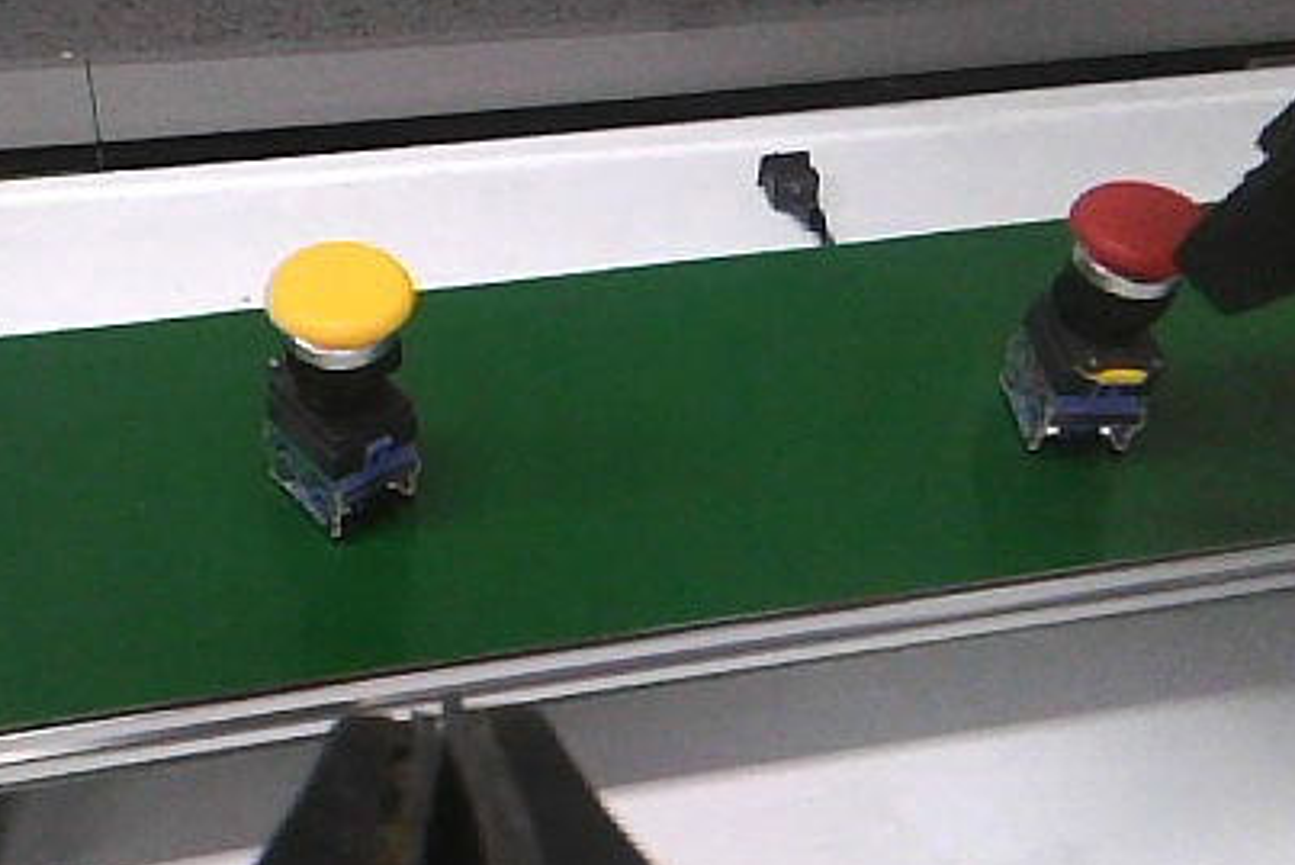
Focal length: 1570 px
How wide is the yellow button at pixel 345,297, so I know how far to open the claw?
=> 36 millimetres.
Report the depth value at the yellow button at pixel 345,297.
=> 383 millimetres.
